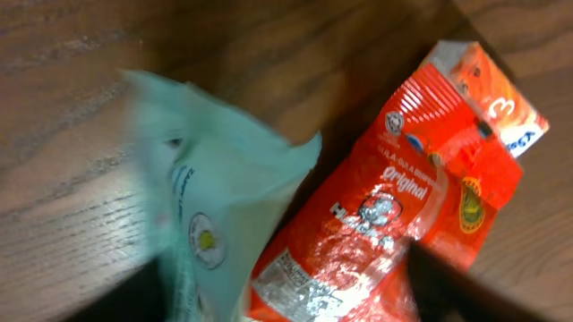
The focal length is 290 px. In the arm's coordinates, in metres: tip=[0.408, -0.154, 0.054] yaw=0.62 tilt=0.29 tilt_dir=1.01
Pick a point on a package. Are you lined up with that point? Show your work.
Package: at (460, 58)
Spot straight below the gripper: (257, 201)
Offset right in the image ≈ 0.089 m
Offset up in the image ≈ 0.065 m
Image right, in the arm's axes = (cos(yaw), sin(yaw)) = (cos(0.62), sin(0.62)) = (0.814, 0.581)
Image up, in the arm's axes = (-sin(yaw), cos(yaw)) = (-0.581, 0.814)
Move = offset right · image right + offset up · image up = 0.089 · (0.814, 0.581) + 0.065 · (-0.581, 0.814) = (0.035, 0.105) m
Goal = tip + move = (0.408, -0.154) + (0.035, 0.105) = (0.443, -0.049) m
Distance to move = √(0.035² + 0.105²) = 0.111 m
Lined up (within 0.02 m)? 0.111 ≥ 0.02, so no
